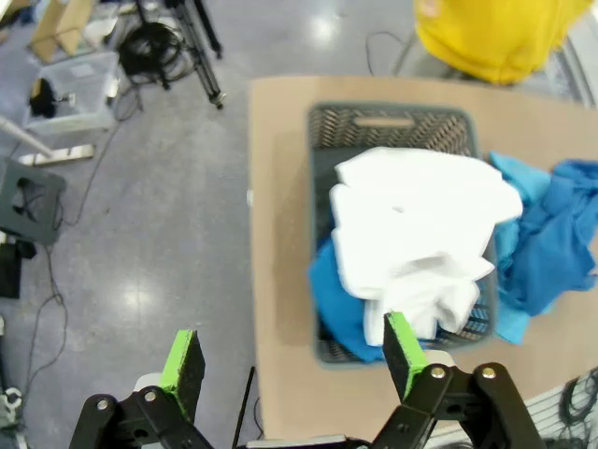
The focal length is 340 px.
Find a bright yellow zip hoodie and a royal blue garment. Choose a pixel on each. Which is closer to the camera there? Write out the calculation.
Bright yellow zip hoodie: pixel (497, 41), depth: about 56.1 cm
Royal blue garment: pixel (339, 309), depth: about 33.6 cm
Comparison: 33.6 < 56.1
Answer: royal blue garment
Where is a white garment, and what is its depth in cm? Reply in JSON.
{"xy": [418, 212], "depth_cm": 33.9}
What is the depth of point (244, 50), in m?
1.509
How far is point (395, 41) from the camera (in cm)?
155.0
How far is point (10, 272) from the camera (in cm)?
123.2
